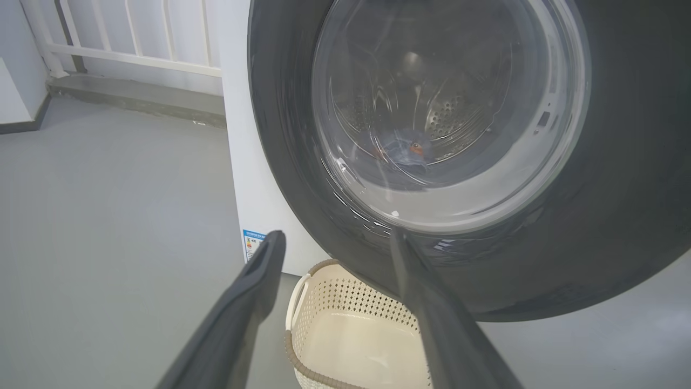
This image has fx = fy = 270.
From this vantage point, how far off is the spot at [614, 326]? -> It's 60.7 cm away.
Which sits further from the lens, the spot at [559, 347] or the spot at [54, 89]? -> Probably the spot at [54, 89].
Does the spot at [130, 280] appear closer to the camera than the spot at [160, 34] in this picture? (yes/no) -> yes
What is the distance between the camera and the spot at [126, 316]? -> 48.4 cm or so.
Quick one: depth of the spot at [167, 267]? -> About 58.7 cm.
